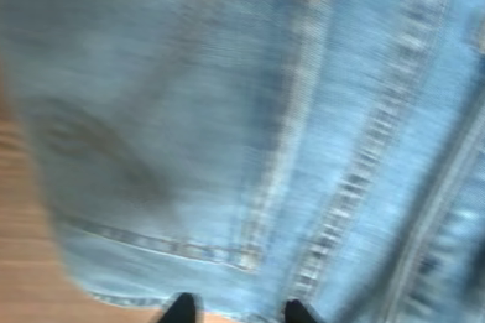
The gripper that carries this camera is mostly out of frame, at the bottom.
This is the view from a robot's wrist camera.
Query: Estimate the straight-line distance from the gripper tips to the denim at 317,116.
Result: about 5.7 in
